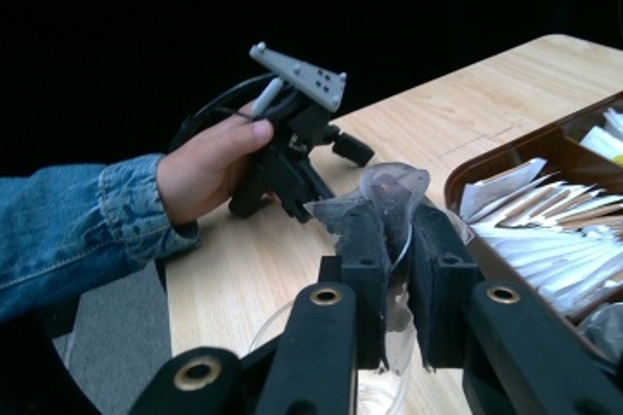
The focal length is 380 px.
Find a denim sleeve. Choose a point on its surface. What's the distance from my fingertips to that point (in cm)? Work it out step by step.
Where the fingertips would meet: pixel (390, 229), depth ≈ 11.2 cm
Denim sleeve: pixel (82, 227), depth ≈ 28.5 cm
Ahead = object depth − fingertip depth = 28.5 − 11.2 = 17.3 cm
Right of the fingertips ≈ -22.2 cm
Down from the fingertips ≈ 0.9 cm
Total distance = √(ahead² + right² + down²) = √(17.3² + (-22.2)² + 0.9²) = 28.2 cm
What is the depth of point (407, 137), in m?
0.432
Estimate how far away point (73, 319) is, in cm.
124.7
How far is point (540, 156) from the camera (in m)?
0.302
